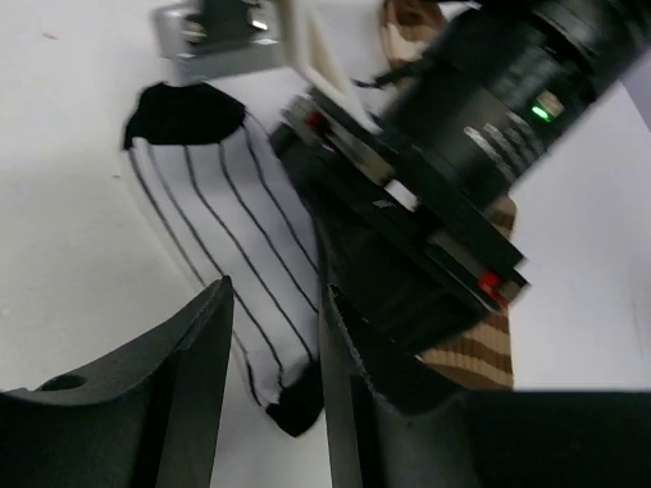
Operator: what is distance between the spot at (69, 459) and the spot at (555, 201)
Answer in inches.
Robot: 17.1 inches
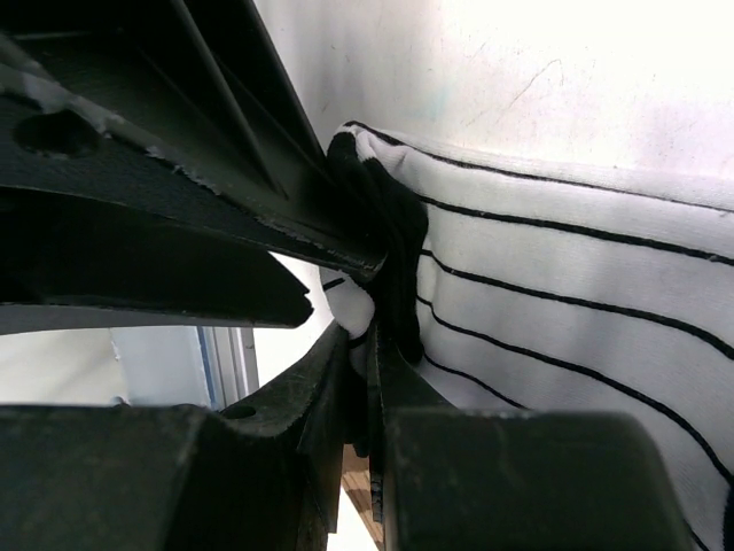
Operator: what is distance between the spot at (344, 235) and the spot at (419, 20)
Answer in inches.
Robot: 2.4 inches
